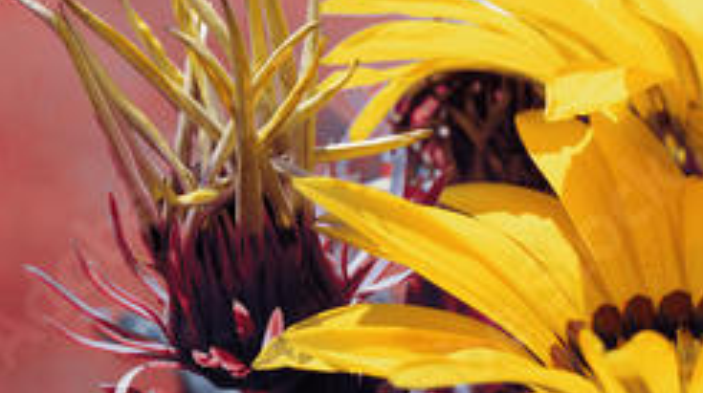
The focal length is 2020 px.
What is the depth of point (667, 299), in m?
0.200
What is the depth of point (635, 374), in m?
0.170
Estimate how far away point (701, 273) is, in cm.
20.1
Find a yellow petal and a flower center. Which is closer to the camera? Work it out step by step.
Yellow petal: at (414, 351), depth ≈ 17.8 cm
Flower center: at (667, 316), depth ≈ 20.2 cm
Comparison: 17.8 < 20.2
Answer: yellow petal
